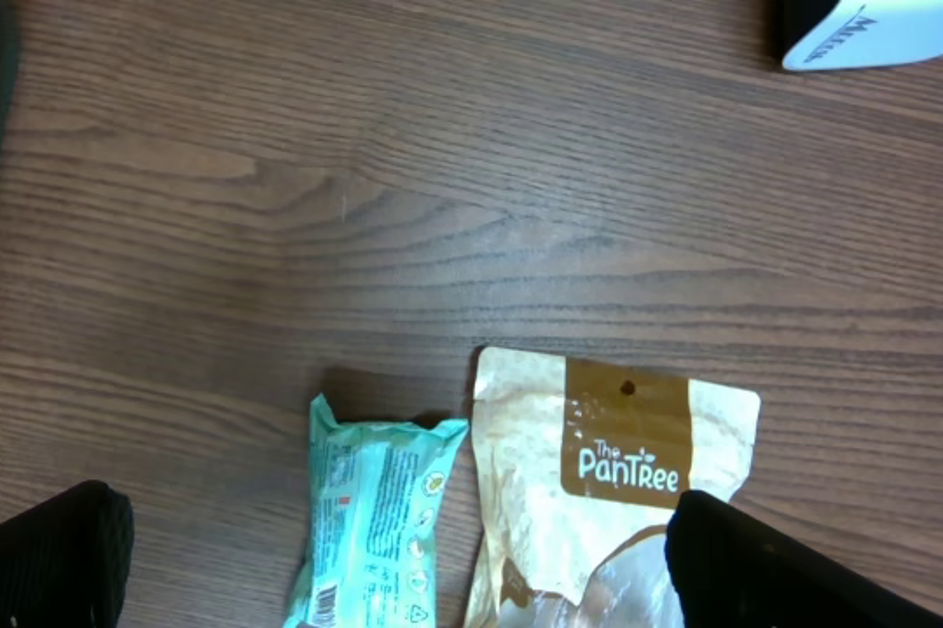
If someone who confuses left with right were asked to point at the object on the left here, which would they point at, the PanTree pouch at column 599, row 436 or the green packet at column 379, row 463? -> the PanTree pouch
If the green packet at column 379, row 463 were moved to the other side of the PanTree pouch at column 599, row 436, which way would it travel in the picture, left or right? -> right
